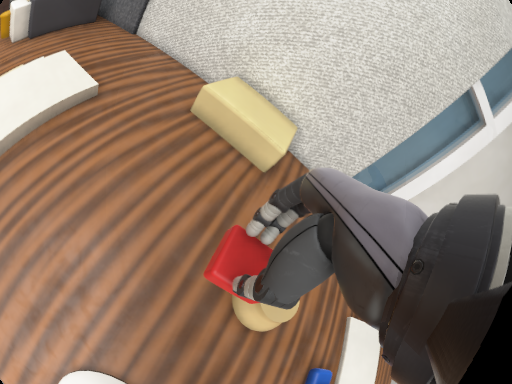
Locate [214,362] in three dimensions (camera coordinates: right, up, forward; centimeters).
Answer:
(-6.7, -27.6, 21.8)

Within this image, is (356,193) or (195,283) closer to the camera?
(356,193)

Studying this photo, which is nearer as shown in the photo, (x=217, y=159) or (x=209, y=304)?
(x=209, y=304)

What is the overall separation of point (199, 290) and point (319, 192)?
275 mm

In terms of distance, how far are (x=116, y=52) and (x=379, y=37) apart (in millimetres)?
833

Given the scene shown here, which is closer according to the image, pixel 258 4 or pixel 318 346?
pixel 318 346

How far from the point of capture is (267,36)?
44.5 centimetres

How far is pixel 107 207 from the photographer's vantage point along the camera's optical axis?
24.8 cm

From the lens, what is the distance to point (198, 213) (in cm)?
35.0

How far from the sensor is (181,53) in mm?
551

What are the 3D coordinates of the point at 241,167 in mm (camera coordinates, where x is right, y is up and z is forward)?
(-37, 62, 483)

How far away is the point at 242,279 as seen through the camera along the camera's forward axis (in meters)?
0.127

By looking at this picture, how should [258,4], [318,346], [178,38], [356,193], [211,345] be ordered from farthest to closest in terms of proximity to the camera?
[178,38] > [258,4] > [318,346] > [211,345] > [356,193]

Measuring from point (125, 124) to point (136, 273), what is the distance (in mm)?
310

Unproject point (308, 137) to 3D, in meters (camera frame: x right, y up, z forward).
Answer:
(0.179, 0.185, 0.617)

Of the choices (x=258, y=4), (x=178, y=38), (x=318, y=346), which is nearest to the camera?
(x=318, y=346)

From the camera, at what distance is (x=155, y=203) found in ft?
1.006

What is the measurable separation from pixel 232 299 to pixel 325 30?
69.2cm

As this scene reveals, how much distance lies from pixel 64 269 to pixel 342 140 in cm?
75.6

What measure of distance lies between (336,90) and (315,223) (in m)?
0.562

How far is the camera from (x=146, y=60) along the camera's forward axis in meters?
0.476

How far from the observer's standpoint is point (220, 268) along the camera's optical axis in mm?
149

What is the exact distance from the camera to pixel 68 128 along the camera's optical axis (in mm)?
241
